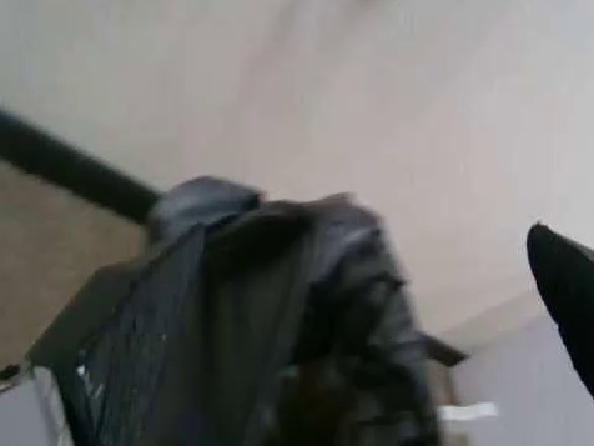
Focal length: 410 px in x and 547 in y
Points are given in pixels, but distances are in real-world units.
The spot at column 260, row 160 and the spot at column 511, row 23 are 333 mm apart.
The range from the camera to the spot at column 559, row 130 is 575 mm.
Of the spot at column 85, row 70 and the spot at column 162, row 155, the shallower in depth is the spot at column 85, row 70.
